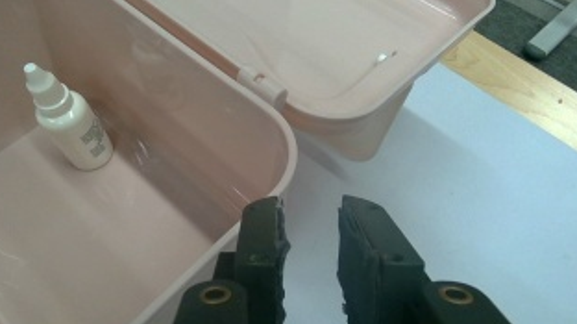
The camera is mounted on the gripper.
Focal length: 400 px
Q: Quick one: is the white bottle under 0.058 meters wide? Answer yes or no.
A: yes
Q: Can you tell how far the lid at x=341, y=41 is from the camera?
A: 0.217 meters
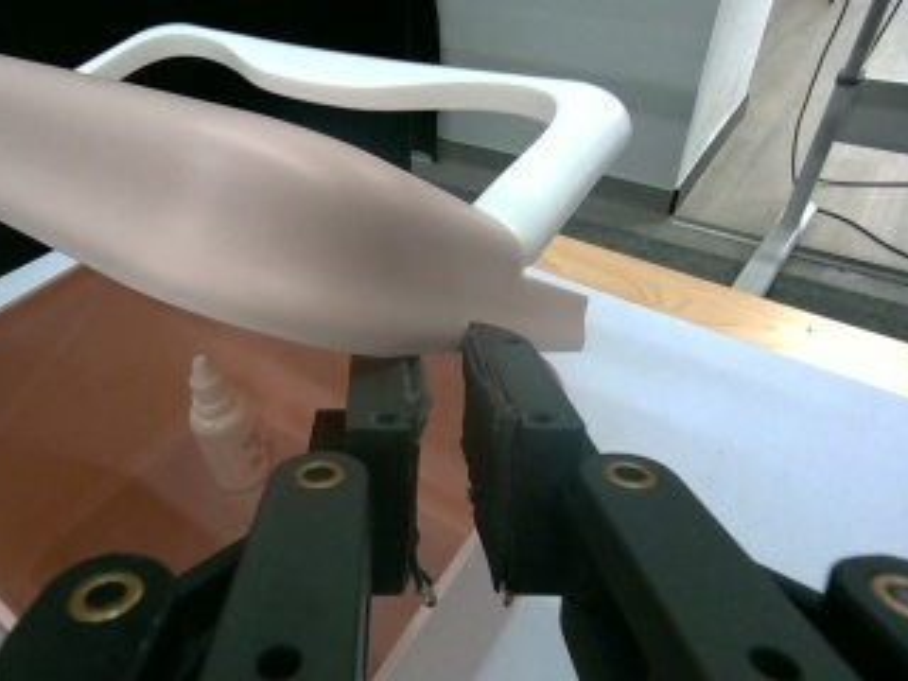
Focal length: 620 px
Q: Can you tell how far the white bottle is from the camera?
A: 0.297 meters
